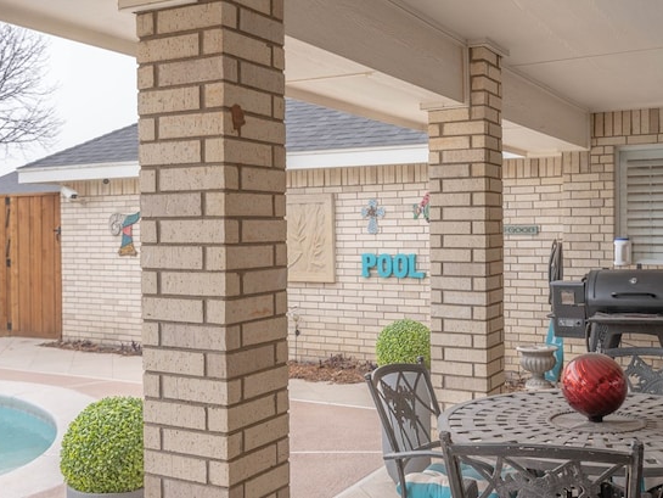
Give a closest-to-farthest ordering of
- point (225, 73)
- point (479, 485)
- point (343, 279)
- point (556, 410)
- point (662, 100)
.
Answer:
point (225, 73) → point (556, 410) → point (479, 485) → point (662, 100) → point (343, 279)

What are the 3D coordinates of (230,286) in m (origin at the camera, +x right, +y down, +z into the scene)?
(-0.33, 0.12, 2.63)

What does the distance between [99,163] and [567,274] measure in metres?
6.03

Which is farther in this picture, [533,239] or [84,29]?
[533,239]

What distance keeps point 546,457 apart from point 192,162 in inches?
56.2

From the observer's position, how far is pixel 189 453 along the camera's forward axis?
8.89ft

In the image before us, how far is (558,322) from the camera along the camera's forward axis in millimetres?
6862

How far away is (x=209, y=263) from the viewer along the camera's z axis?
2643 millimetres

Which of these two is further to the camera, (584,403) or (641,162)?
(641,162)

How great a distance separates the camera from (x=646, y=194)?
797 centimetres

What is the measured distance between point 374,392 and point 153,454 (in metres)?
0.95

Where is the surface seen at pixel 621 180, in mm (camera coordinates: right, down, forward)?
(2865, -674, 8063)

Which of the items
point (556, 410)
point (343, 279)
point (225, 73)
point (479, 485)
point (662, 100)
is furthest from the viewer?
point (343, 279)

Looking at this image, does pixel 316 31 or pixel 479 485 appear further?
pixel 479 485

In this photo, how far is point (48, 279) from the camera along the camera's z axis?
1141 centimetres

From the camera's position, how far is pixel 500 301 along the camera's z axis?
196 inches

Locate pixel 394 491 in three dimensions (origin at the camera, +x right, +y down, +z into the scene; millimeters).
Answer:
(365, 1398, 4680)

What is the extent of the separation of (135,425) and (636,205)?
6.00m

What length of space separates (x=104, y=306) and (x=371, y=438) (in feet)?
19.2

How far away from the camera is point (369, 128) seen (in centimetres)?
960

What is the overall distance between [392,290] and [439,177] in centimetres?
416

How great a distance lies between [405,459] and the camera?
3268 mm

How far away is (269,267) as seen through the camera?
2.82 m
